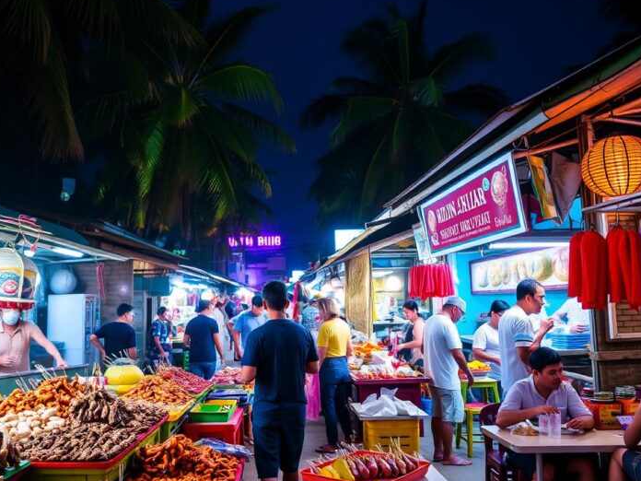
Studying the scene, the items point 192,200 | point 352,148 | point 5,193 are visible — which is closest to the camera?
point 5,193

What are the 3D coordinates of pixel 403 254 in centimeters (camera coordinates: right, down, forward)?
(263, 46, 1659)

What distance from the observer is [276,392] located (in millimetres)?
4437

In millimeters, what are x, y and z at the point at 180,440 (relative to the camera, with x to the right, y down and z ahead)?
(-1124, 1598, 3998)

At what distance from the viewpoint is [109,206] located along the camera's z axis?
19.9 metres

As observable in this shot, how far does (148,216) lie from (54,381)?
571 inches

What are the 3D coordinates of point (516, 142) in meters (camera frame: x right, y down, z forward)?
(1.97, -1.00, 5.37)

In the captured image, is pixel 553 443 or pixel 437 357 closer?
pixel 553 443

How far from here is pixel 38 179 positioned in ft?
52.2

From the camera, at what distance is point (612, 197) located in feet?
15.3

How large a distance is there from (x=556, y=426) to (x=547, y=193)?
2.72 metres

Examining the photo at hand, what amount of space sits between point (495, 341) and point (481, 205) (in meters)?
3.65

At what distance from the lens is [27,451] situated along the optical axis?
125 inches

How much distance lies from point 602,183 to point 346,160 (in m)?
15.5

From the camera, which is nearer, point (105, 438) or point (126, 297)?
point (105, 438)

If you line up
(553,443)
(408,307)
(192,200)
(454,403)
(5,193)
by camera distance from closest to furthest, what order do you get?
(553,443), (454,403), (408,307), (5,193), (192,200)

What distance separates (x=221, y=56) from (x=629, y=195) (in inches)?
598

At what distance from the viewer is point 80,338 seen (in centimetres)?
1175

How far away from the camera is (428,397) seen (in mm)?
9210

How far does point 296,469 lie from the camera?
4616 mm

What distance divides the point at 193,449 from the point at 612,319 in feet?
15.1

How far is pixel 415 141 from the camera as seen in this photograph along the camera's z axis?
18.3 metres

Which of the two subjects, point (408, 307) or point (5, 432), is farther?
point (408, 307)
